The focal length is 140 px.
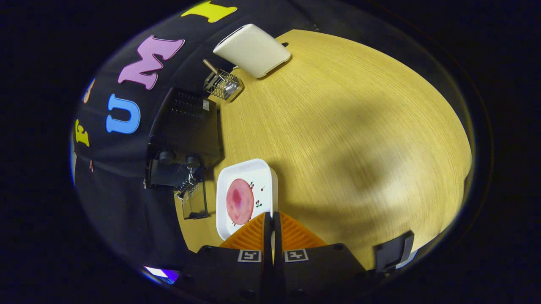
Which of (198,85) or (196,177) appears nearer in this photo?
(196,177)

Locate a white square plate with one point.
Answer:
[245,171]

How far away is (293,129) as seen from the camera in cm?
22.7

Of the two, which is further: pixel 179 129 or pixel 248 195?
pixel 179 129

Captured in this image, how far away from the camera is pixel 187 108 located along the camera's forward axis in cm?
29.2

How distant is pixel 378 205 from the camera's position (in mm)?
129

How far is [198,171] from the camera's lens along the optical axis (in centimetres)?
32.6

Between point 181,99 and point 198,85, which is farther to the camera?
point 198,85

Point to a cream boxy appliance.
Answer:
[252, 49]

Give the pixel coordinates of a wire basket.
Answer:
[223,84]

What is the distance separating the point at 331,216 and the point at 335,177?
64mm

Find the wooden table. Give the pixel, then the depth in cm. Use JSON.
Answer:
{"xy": [347, 127], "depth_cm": 17.3}

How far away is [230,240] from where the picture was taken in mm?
85

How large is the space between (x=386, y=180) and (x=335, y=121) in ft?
0.392

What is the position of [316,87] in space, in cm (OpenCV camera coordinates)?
(7.6, -14.3, 21.0)

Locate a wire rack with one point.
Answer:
(186, 188)

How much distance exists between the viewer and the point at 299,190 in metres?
0.203

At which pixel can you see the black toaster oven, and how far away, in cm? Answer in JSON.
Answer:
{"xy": [186, 123], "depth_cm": 27.2}

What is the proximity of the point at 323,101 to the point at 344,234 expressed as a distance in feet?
0.768

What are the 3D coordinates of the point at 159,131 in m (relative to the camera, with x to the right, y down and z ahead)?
(-0.233, -0.061, 0.204)

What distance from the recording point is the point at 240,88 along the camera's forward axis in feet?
1.110

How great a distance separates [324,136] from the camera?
19.2 cm

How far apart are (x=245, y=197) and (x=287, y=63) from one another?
1.133 feet
